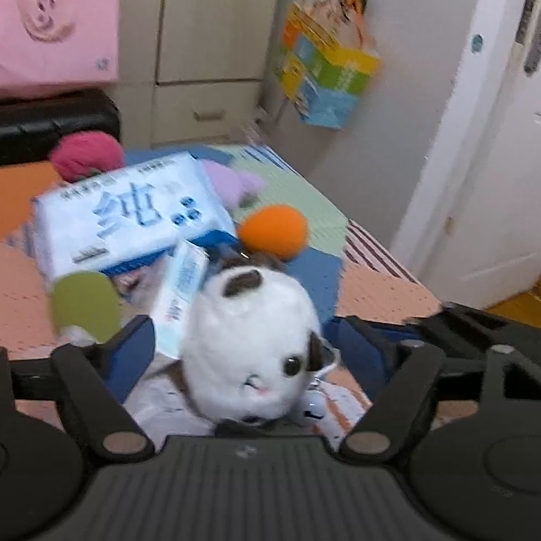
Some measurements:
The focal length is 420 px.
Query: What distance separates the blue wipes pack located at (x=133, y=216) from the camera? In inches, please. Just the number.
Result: 10.1
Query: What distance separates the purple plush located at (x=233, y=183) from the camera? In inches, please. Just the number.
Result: 12.7
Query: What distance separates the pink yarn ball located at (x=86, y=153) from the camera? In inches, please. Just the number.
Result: 11.3
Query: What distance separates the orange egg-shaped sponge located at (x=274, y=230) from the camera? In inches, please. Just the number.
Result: 11.4
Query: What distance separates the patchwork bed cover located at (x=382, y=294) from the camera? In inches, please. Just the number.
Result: 11.6
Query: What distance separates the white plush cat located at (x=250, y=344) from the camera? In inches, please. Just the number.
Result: 6.5
